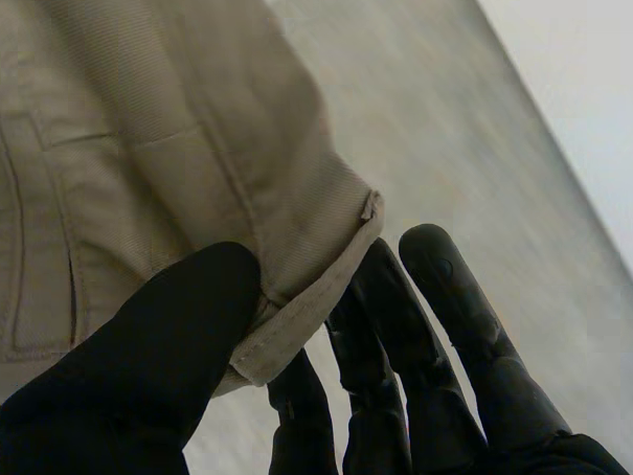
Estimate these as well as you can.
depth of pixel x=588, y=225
64.8 centimeters.
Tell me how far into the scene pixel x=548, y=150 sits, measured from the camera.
64.7 centimeters.
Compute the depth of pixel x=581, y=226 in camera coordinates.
64.8 centimeters.
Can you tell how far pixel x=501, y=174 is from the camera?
65.2 centimeters.
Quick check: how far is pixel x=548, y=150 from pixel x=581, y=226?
13.3 centimeters.
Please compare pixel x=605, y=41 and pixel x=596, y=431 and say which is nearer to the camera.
Pixel x=605, y=41.
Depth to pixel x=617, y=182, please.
59.8 centimeters.
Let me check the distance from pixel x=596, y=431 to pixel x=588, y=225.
33.3 centimeters.
